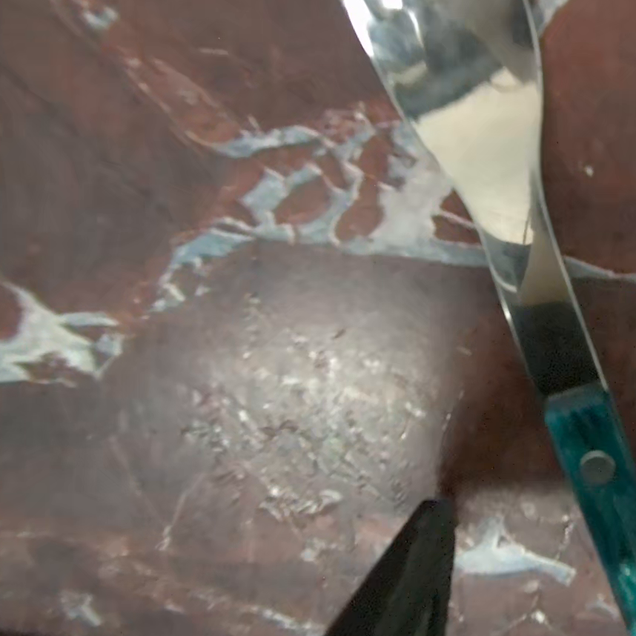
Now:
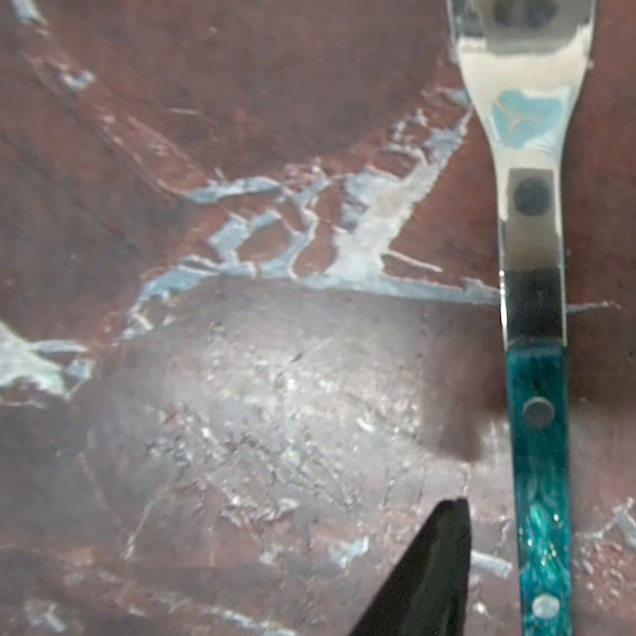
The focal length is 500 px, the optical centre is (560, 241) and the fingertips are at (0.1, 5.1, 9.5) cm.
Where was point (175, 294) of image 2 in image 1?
[207, 262]
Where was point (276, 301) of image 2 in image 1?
[317, 269]
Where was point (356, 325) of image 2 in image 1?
[404, 296]
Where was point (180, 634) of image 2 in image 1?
[219, 632]
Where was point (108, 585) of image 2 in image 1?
[144, 579]
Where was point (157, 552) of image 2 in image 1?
[194, 545]
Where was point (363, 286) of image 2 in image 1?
[412, 252]
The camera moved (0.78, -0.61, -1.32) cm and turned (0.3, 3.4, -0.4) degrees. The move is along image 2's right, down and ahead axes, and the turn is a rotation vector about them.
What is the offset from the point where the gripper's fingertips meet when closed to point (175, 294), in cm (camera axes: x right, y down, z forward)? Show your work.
Match in image 1: (207, 262)
Lens distortion: small
Without the rotation = (207, 262) rotated by (-0.3, -3.4, 0.4) degrees = (160, 263)
Parallax in y = 263 - 294 = -31 px
Pixels from centre = 263 - 241 = 22 px
Depth = (focal length * move down - pixels from centre * move ahead) / parallax = (500 * (-0.61) - 22 * (-1.32)) / (-31) = (-305 - (-29.04)) / (-31) = -275.96 / (-31) = 8.9 cm
Right of the camera = (x - centre x) * depth / focal length = (175 - 560) * 8.9 / 500 = -6.9 cm
Down from the camera = (y - centre y) * depth / focal length = (294 - 241) * 8.9 / 500 = 0.9 cm
Offset = (right, down, depth) - fingertips = (-6.9, 0.9, 8.9) - (0.1, 5.1, 9.5) = (-7.0, -4.2, -0.6) cm
If I closed now, would that point be between the fingertips? no
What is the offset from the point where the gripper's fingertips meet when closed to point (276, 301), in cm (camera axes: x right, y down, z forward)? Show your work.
Match in image 1: (317, 269)
Lens distortion: small, but non-square pixels can throw off triangulation
Depth ~ 9.7 cm
Right of the camera = (x - centre x) * depth / focal length = (276 - 560) * 9.7 / 500 = -5.5 cm
Down from the camera = (y - centre y) * depth / focal length = (301 - 241) * 9.7 / 500 = 1.2 cm
Offset = (right, down, depth) - fingertips = (-5.5, 1.2, 9.7) - (0.1, 5.1, 9.5) = (-5.6, -3.9, 0.2) cm
If I closed now, would that point be between the fingertips? no
